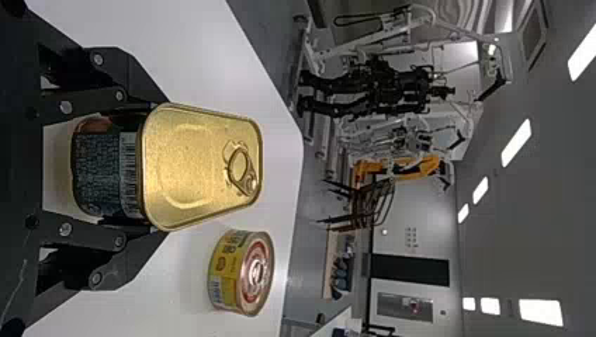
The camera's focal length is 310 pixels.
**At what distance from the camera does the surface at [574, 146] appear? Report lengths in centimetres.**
It's about 330.1 centimetres away.

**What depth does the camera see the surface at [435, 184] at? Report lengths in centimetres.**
About 817.1 centimetres from the camera.

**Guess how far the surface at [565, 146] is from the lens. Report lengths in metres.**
Somewhere near 3.441 metres.

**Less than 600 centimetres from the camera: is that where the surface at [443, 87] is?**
Yes

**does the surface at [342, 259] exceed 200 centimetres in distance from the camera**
Yes

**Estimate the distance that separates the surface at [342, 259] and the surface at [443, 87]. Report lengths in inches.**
Looks like 122.0 inches.

